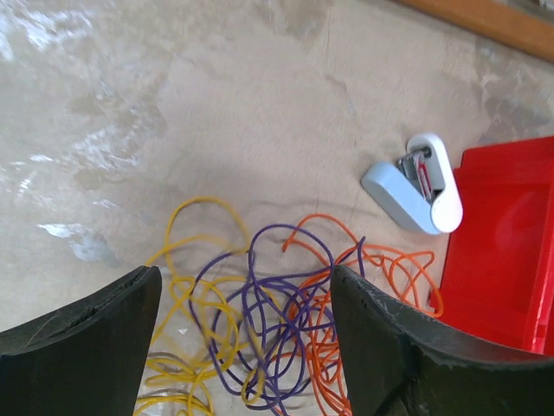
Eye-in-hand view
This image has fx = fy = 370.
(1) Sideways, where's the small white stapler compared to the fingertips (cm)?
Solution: Right 10.2cm.
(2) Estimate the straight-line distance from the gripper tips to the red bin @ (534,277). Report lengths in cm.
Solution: Around 17.3cm.
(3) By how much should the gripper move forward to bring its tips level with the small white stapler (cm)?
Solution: Around 8.8cm.
